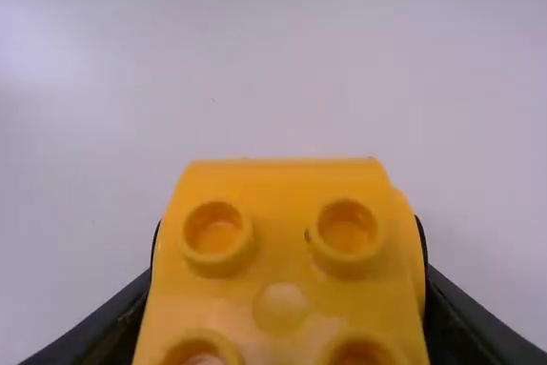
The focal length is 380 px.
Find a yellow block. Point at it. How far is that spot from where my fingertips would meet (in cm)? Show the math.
Where the fingertips would meet: pixel (290, 285), depth ≈ 9.5 cm
Yellow block: pixel (290, 268), depth ≈ 6.6 cm
Forward = object depth - fingertip depth = 6.6 - 9.5 = -2.9 cm
Right of the fingertips ≈ 0.0 cm
Down from the fingertips ≈ -1.4 cm
Distance = √(forward² + right² + down²) = √((-2.9)² + 0.0² + (-1.4)²) = 3.2 cm
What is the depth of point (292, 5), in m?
0.193
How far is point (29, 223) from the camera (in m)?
0.122
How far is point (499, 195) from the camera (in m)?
0.117
